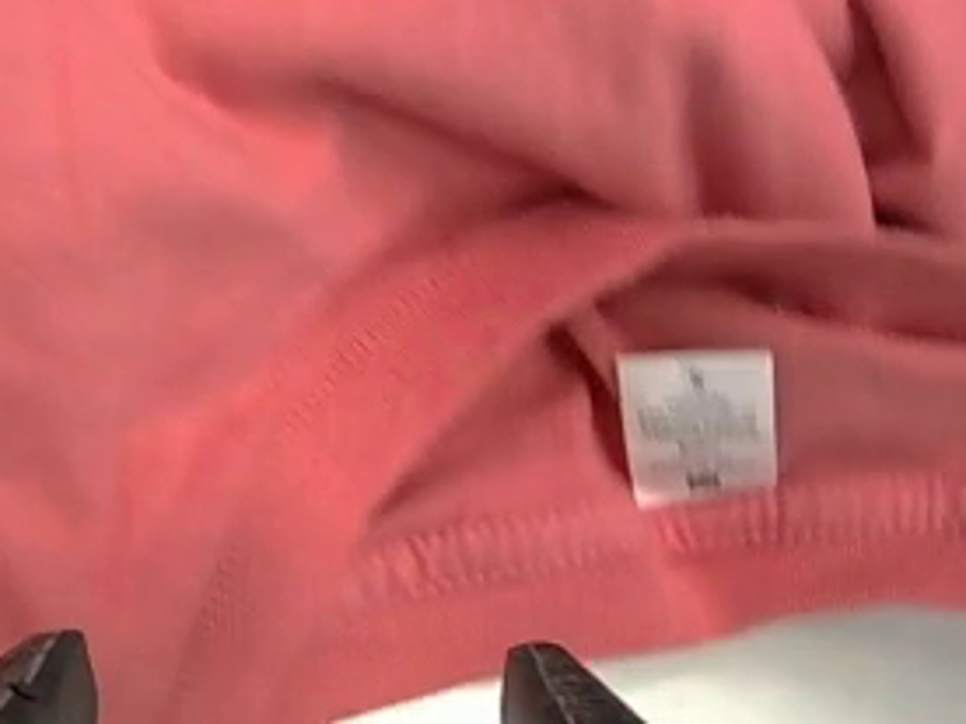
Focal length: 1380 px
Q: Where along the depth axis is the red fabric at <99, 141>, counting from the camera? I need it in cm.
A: Around 16.9 centimeters.
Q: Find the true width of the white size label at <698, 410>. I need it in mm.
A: Around 25 millimeters, I'd say.
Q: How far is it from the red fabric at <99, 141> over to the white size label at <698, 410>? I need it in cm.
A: The distance is about 11.3 centimeters.
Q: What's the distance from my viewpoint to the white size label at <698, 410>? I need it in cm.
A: 23.1 centimeters, roughly.
